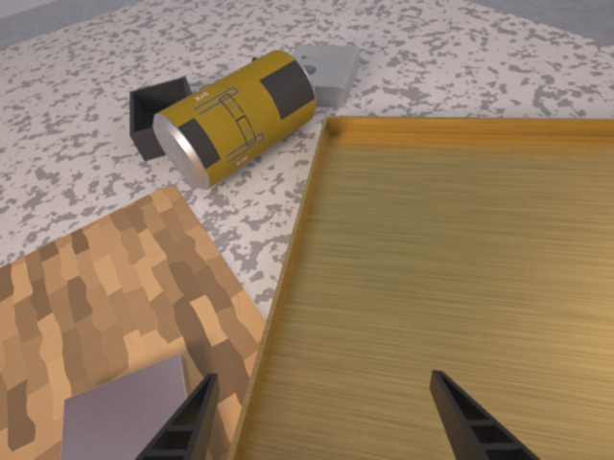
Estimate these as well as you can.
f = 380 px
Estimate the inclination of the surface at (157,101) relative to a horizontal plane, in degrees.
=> 90
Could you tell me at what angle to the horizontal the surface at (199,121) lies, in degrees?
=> 33
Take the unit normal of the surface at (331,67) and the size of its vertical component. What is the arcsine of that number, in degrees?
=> 90
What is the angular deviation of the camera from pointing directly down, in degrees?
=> 40
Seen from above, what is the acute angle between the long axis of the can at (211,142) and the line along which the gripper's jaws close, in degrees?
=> 43
